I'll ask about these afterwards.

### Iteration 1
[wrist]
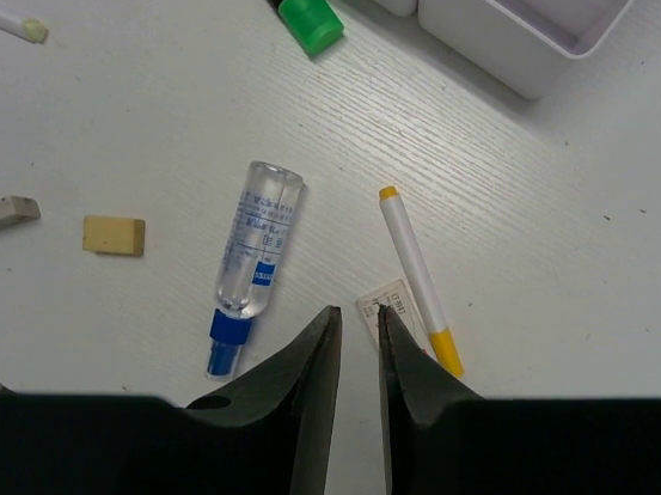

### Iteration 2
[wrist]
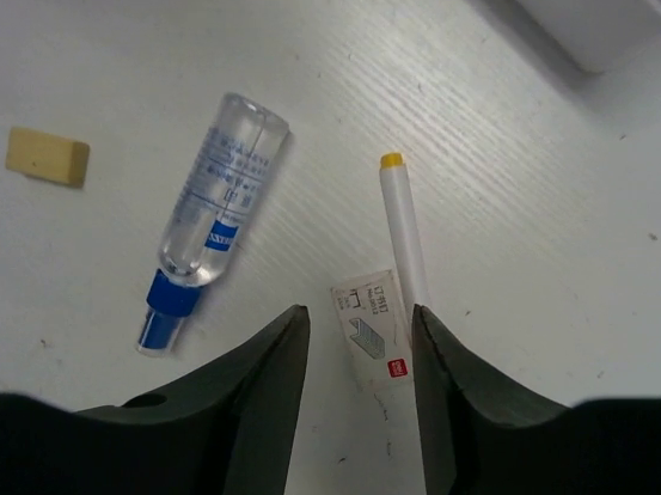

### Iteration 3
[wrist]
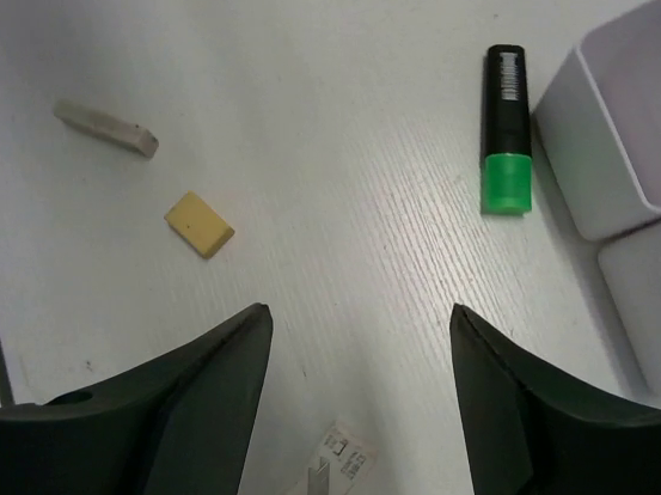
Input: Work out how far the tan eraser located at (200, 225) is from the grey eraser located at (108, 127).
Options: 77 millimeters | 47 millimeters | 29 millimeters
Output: 77 millimeters
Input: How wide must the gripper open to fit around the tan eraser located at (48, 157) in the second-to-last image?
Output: 23 millimeters
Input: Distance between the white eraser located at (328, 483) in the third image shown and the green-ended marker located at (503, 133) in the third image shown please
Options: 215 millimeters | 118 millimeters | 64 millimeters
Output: 215 millimeters
